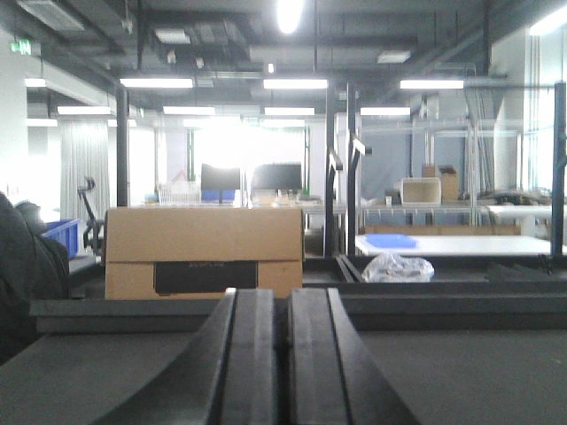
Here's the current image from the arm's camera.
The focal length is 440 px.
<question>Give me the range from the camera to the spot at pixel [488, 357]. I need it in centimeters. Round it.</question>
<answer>approx. 88 centimeters</answer>
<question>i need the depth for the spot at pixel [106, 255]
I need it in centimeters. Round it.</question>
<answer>approx. 101 centimeters</answer>
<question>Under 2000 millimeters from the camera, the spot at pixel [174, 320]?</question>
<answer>yes</answer>
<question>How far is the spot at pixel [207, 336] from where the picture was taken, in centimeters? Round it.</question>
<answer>approx. 9 centimeters</answer>
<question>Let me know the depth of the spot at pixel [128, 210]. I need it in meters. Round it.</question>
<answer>approx. 1.03 meters</answer>
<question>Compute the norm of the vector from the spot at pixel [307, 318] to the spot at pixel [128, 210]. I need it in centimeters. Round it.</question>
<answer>approx. 100 centimeters</answer>
